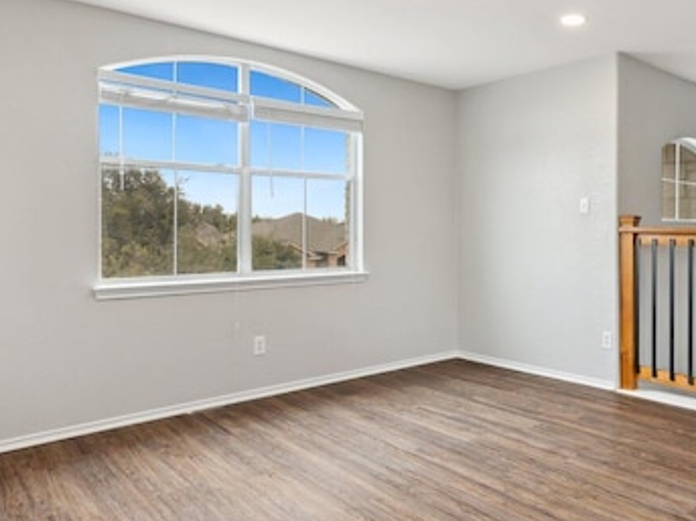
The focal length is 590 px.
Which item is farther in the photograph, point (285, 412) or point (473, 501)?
point (285, 412)

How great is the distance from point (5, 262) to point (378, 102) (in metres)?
2.87

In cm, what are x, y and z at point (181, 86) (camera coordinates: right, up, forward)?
(-107, 119, 423)

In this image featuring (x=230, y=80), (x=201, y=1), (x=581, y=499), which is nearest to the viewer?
(x=581, y=499)

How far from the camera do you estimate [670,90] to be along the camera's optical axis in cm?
462

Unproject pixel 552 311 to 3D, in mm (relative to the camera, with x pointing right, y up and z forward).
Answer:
(1721, -425, 4678)

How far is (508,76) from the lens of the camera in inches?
193

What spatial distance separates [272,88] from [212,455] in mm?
2675

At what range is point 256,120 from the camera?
4.54 m

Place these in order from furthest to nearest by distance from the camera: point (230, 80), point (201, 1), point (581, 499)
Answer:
point (230, 80) > point (201, 1) > point (581, 499)

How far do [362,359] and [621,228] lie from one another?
7.86 feet

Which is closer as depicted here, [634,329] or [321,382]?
[634,329]

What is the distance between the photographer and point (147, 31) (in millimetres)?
4070

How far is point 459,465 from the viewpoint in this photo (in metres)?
3.05

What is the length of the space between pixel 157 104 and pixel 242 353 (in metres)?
1.80

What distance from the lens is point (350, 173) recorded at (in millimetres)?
5071

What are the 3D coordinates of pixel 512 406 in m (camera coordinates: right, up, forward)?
(1.15, -1.01, 3.96)

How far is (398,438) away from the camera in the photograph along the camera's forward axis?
3.50 m

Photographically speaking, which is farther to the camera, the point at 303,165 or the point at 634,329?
the point at 303,165

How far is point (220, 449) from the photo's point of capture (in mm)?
3548

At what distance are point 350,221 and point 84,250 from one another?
1.98m

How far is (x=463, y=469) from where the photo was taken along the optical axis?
2.99 meters

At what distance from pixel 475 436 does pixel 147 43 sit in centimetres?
323
